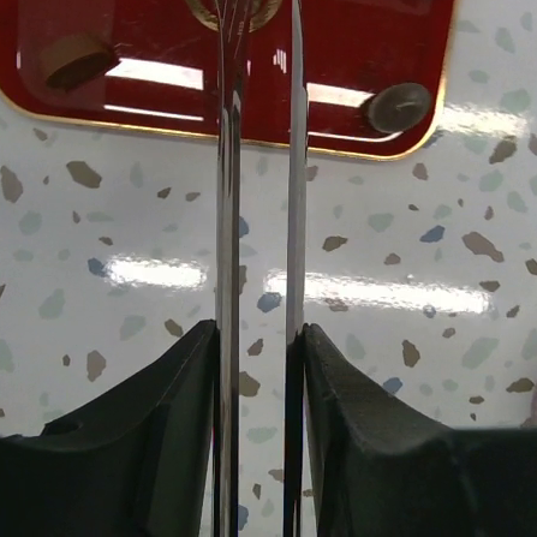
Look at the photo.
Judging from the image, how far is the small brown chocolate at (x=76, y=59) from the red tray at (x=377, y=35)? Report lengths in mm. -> Straight line: 160 mm.
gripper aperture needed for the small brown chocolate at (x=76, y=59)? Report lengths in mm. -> roughly 24 mm
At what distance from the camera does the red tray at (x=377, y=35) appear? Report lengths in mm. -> It's 260 mm away.
